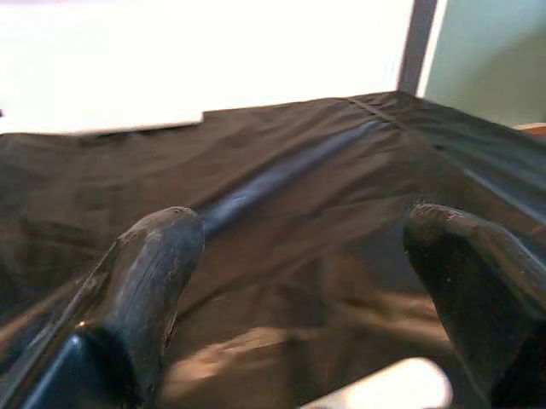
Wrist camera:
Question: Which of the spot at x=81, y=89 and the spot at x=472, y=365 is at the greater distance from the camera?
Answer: The spot at x=81, y=89 is farther.

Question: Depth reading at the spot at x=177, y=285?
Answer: Around 0.080m.

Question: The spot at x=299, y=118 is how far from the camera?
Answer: Its depth is about 0.575m.

